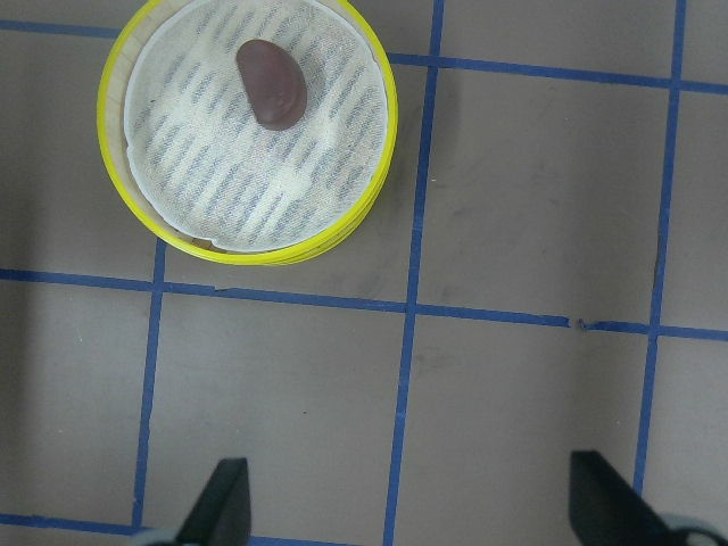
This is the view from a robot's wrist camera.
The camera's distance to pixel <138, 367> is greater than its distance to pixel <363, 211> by 78 mm.
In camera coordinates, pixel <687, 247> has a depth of 504 mm.
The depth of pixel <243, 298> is 503 mm.
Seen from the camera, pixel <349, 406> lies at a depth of 505 mm.
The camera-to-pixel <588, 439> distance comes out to 508 mm.
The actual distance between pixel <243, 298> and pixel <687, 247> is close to 429 mm.
